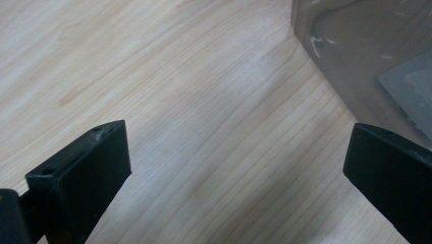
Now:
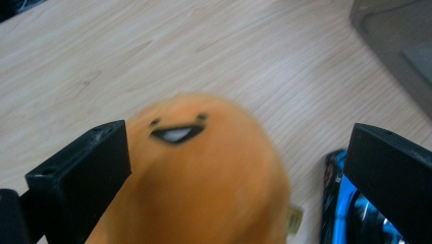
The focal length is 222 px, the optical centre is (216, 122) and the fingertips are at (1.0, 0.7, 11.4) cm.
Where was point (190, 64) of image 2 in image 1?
[50, 129]
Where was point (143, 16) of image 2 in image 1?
out of view
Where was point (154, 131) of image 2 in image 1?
out of view
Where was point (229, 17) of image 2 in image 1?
[114, 37]
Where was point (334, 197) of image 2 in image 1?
out of view
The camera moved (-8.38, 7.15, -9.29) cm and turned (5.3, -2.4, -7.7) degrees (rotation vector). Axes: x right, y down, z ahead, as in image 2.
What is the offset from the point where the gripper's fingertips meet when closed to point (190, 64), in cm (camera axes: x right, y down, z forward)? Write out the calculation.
Same point in image 1: (50, 129)
Lens distortion: small
Corrected for the turn = (50, 129) rotated by (-5.3, 2.4, 7.7) degrees = (63, 128)
Shift in x = 63 - 190 = -127 px
Pixels from centre = 63 - 216 = -153 px
Depth = (focal length * move right - pixels from centre * move ahead) / shift = (222 * (-8.38) - (-153) * (-9.29)) / (-127) = (-1860.36 - 1421.37) / (-127) = -3281.73 / (-127) = 25.8 cm
Right of the camera = (x - centre x) * depth / focal length = (190 - 216) * 25.8 / 222 = -3.0 cm
Down from the camera = (y - centre y) * depth / focal length = (64 - 122) * 25.8 / 222 = -6.7 cm
From the fingertips = (right, down, depth) - fingertips = (-3.0, -6.7, 25.8) - (1.0, 0.7, 11.4) = (-4.0, -7.4, 14.4) cm
Would closing now pinch that exact spot? no
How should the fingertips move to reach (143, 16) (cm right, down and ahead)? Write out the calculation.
Same point in image 1: out of view, so can't triangulate
Depth: about 30.3 cm
Right of the camera = (x - centre x) * depth / focal length = (143 - 216) * 30.3 / 222 = -10.0 cm
Down from the camera = (y - centre y) * depth / focal length = (16 - 122) * 30.3 / 222 = -14.5 cm
From the fingertips = (right, down, depth) - fingertips = (-10.0, -14.5, 30.3) - (1.0, 0.7, 11.4) = (-11.0, -15.2, 18.9) cm
Would closing now pinch that exact spot? no
